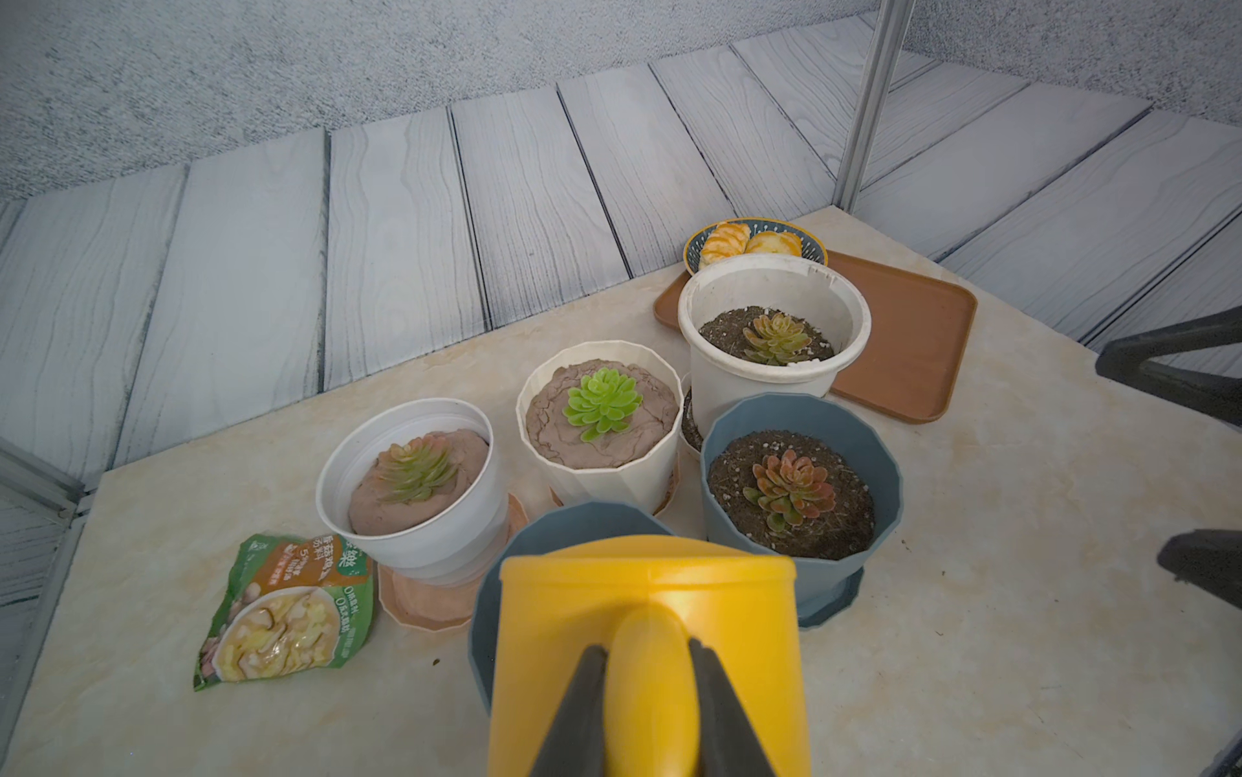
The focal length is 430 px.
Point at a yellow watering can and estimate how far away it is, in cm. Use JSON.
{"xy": [649, 665], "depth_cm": 6.3}
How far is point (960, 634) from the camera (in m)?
0.351
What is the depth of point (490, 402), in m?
0.526
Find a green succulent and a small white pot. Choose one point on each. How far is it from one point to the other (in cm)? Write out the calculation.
Green succulent: pixel (605, 397), depth ≈ 34.7 cm
Small white pot: pixel (636, 484), depth ≈ 33.4 cm
Offset in the image plane ≈ 6.7 cm
Depth offset = 34.7 - 33.4 = 1.3 cm
Straight-line distance = √(offset in the image plane² + depth offset²) = √(6.7² + 1.3²) = 6.8 cm
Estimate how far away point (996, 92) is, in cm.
57.4
